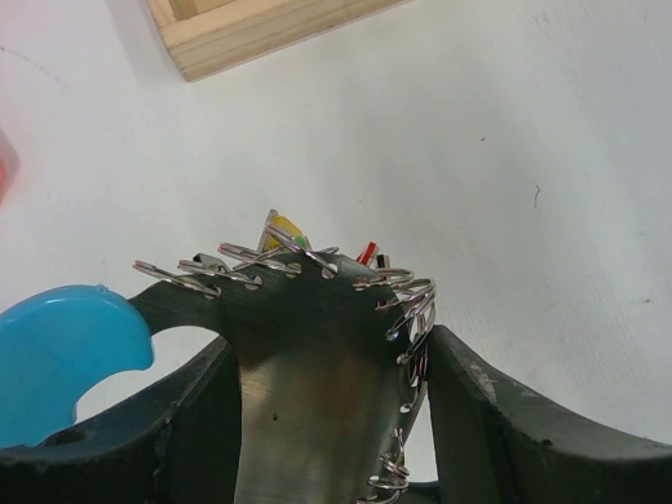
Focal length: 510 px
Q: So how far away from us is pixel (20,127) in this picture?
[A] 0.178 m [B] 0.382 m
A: [B]
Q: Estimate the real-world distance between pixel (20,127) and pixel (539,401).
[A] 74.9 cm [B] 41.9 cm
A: [B]
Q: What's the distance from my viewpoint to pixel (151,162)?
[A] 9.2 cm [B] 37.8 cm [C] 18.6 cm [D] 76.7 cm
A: [B]
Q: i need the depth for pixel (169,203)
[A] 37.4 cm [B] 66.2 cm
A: [A]
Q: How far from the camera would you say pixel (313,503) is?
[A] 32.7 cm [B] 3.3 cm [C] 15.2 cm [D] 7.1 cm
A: [C]
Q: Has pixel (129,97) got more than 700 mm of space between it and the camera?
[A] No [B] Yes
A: [A]
